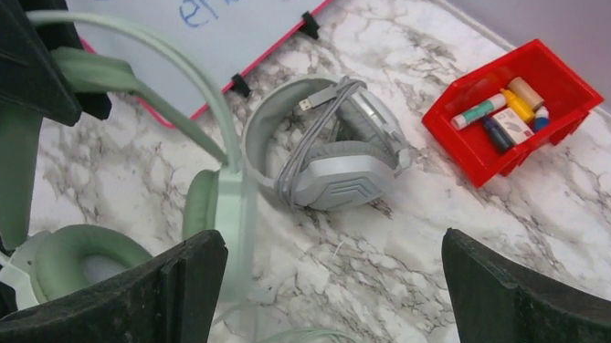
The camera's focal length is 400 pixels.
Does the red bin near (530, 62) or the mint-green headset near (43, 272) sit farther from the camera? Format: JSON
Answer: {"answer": "red bin"}
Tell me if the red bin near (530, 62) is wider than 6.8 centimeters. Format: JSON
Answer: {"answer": true}
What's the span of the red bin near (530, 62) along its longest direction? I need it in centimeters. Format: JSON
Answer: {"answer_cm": 18.6}
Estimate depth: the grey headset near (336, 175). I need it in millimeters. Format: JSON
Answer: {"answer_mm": 424}
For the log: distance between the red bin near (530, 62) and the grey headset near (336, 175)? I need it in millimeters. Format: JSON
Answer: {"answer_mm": 324}
